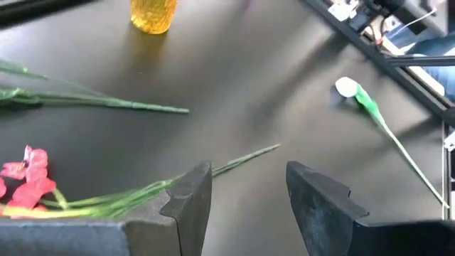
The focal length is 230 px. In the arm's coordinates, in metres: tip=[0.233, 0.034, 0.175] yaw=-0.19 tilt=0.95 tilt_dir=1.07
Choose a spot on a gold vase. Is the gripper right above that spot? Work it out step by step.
Gold vase: pixel (152, 11)
Going straight down, the gripper lands at: (173, 225)
Error right in the picture ≈ -0.076 m
Error up in the picture ≈ 0.283 m
Picture right, in the arm's axes = (cos(yaw), sin(yaw)) = (cos(-0.19), sin(-0.19)) = (0.982, -0.189)
Picture up, in the arm's axes = (-sin(yaw), cos(yaw)) = (0.189, 0.982)
Move = error right × picture right + error up × picture up = -0.076 × (0.982, -0.189) + 0.283 × (0.189, 0.982) = (-0.021, 0.292) m
Target = tip + move = (0.233, 0.034) + (-0.021, 0.292) = (0.212, 0.326) m
Distance to move = √((-0.021)² + 0.292²) = 0.293 m
Lined up (within 0.02 m)? 0.293 ≥ 0.02, so no
